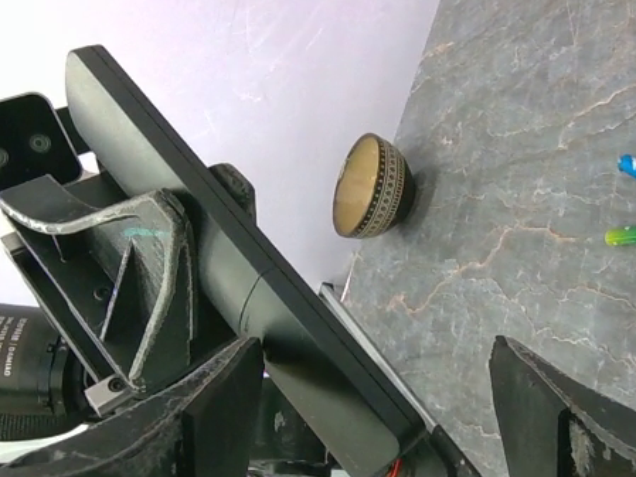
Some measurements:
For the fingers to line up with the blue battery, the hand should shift 15.2 centimeters right.
